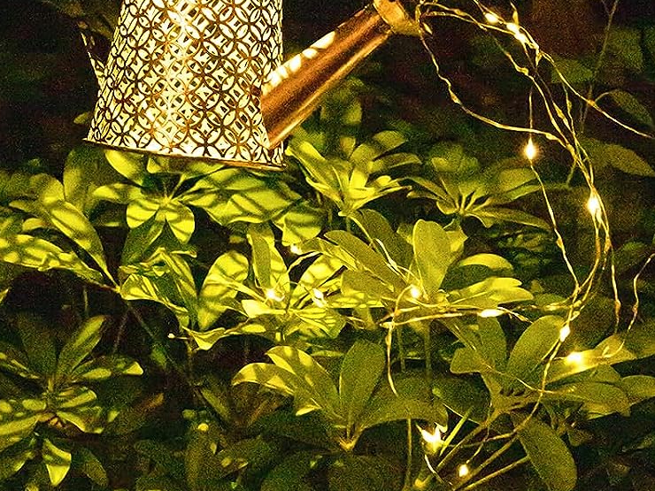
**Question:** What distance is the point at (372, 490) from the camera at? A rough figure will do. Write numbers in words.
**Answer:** One hundred twenty-seven centimetres.

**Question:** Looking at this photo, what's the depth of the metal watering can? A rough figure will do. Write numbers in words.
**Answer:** One hundred eighteen centimetres.

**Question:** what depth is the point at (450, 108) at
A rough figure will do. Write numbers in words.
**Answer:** One hundred forty-four centimetres.

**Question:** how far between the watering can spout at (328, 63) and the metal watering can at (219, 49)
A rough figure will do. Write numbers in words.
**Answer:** Seven centimetres.

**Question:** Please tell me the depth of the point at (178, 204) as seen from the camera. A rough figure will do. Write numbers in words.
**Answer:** One hundred thirty-four centimetres.

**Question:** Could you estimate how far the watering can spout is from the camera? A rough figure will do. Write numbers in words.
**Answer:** One hundred nineteen centimetres.

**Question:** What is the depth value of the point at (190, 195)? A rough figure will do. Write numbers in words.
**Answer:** One hundred thirty-four centimetres.

